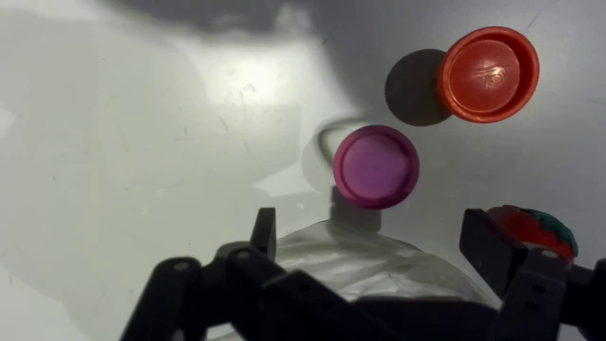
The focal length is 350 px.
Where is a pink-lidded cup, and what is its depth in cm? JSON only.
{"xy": [376, 168], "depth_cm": 20.8}
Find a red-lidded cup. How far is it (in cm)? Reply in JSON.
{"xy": [490, 76], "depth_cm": 19.3}
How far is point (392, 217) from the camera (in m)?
0.267
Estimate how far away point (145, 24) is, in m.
0.259
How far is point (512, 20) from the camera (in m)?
0.229
